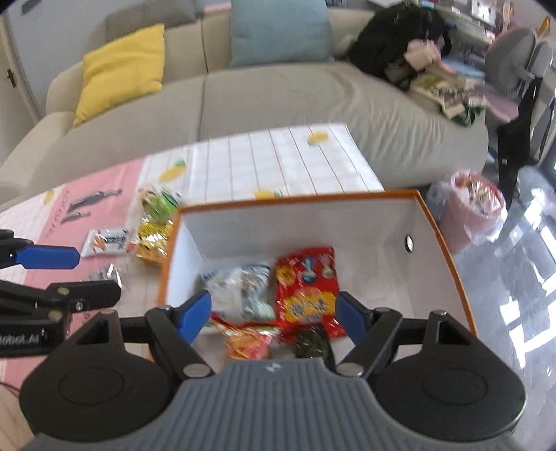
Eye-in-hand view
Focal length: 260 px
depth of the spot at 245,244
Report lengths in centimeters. Somewhere near 35 centimeters.
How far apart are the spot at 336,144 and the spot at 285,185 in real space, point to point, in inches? Around 7 inches.
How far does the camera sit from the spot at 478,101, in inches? It's about 25 inches away.
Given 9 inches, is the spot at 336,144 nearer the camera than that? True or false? false
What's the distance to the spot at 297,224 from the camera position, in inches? Roughly 13 inches.
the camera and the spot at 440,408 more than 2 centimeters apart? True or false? true
